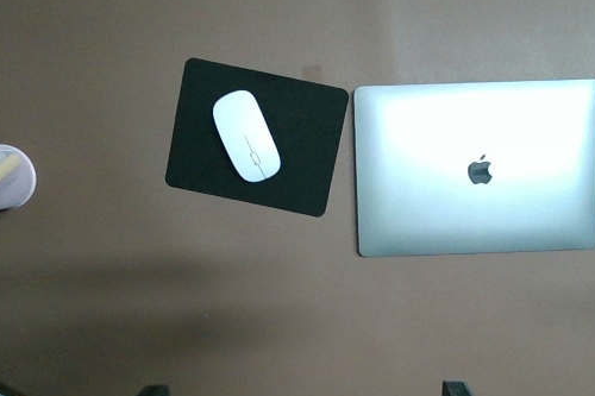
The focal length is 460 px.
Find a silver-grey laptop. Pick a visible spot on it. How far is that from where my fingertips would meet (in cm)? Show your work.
Where the fingertips would meet: pixel (309, 393), depth ≈ 16.4 cm
Silver-grey laptop: pixel (470, 167), depth ≈ 57.1 cm
Ahead = object depth - fingertip depth = 57.1 - 16.4 = 40.7 cm
Right of the fingertips ≈ 17.4 cm
Down from the fingertips ≈ -12.7 cm
Straight-line distance = √(ahead² + right² + down²) = √(40.7² + 17.4² + (-12.7)²) = 46.0 cm
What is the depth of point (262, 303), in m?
0.596
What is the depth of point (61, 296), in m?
0.597
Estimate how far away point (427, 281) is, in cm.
59.1
